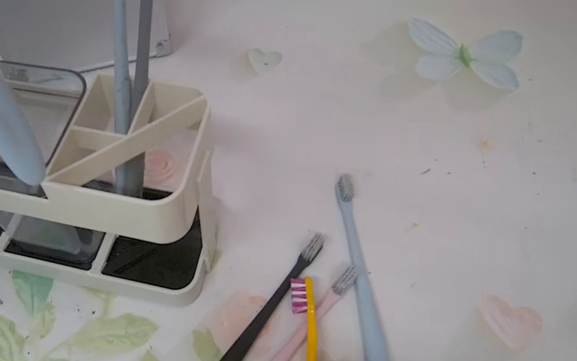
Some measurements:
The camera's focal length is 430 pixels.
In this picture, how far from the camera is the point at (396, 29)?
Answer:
49.3 centimeters
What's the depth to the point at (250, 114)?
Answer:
40.4 centimeters
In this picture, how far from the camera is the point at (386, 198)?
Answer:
36.4 centimeters
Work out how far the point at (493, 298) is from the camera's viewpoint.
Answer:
32.2 centimeters
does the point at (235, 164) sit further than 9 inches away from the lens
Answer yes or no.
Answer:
yes
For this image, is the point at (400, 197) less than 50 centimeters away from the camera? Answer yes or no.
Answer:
yes
